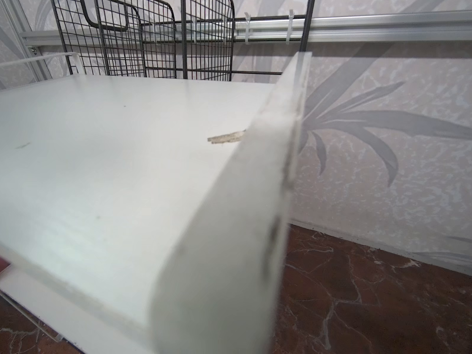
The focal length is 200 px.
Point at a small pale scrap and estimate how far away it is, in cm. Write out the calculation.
Pixel: (230, 137)
Endpoints: (210, 142), (243, 135)
Size in pixels = sqrt((243 - 210)**2 + (142 - 135)**2) = 34 px
Real size ~ 1.6 cm
Depth = focal length * real size / size in pixels = 200 * 1.6 / 34 = 9.4 cm
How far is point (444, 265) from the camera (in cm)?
41.2
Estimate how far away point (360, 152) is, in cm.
40.0
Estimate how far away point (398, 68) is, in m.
0.317
